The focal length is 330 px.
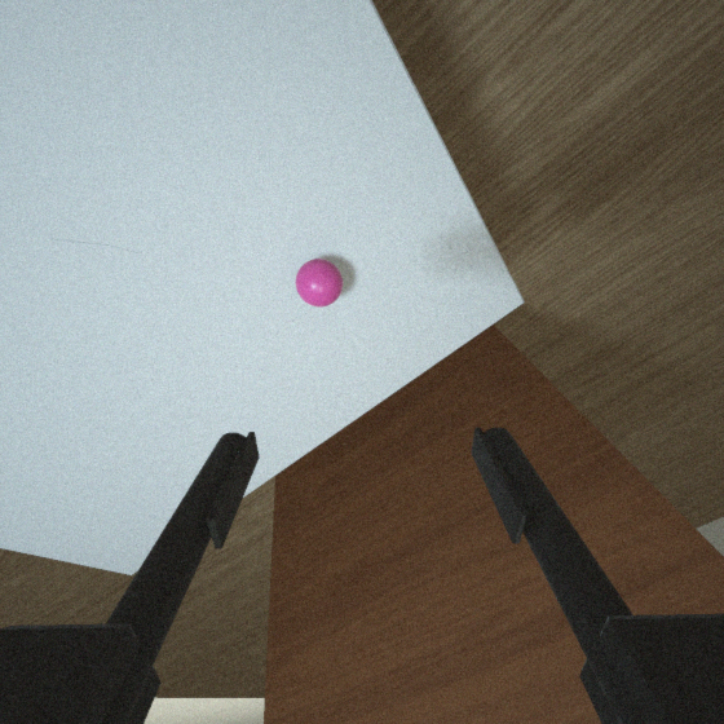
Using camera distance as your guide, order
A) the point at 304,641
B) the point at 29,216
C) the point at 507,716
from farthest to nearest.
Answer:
the point at 304,641, the point at 507,716, the point at 29,216

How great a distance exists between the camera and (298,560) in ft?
2.577

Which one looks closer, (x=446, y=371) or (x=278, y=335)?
(x=278, y=335)

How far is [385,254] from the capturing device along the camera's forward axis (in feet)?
1.028

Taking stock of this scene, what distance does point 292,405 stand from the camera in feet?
1.334

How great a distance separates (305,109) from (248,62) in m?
0.043

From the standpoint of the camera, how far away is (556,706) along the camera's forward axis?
0.402m

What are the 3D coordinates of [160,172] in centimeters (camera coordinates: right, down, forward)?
(-15.2, -14.3, 24.7)

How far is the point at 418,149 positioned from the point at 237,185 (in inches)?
5.88

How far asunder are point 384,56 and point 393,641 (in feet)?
2.512

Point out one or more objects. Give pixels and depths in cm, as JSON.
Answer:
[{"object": "ball", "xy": [318, 282], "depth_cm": 27.6}]

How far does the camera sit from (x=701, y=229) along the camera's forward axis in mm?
1174

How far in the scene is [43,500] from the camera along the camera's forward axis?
43.1 cm

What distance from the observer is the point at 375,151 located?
26.2 cm

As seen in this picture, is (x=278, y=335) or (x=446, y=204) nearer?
(x=446, y=204)

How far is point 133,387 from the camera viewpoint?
35.3cm

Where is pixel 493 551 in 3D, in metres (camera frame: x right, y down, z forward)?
(0.218, 0.314, 0.540)

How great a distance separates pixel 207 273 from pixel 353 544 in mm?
649
